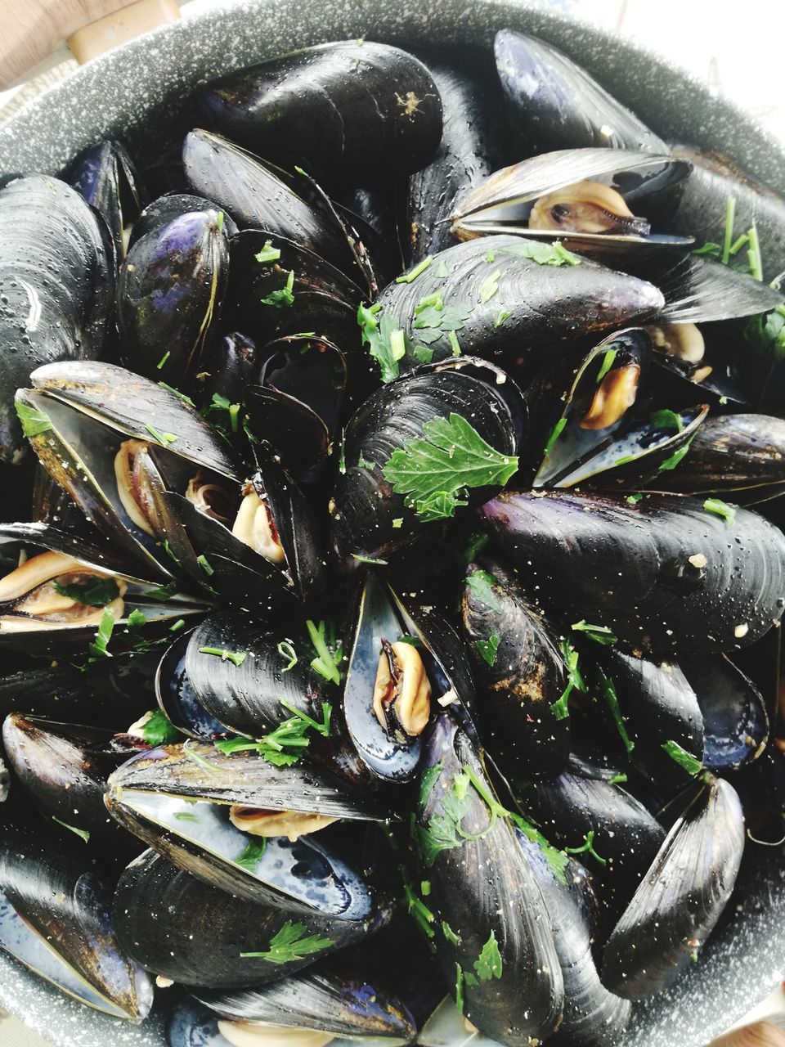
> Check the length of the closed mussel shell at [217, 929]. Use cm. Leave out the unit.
5.5
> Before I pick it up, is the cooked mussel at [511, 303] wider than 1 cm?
yes
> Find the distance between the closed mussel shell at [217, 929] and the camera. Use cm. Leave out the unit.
21.8
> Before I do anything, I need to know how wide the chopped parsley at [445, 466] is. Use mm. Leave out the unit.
21
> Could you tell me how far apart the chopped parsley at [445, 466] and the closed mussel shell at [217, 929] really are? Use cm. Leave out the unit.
11.4
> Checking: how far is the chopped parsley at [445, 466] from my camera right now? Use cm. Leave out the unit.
21.0
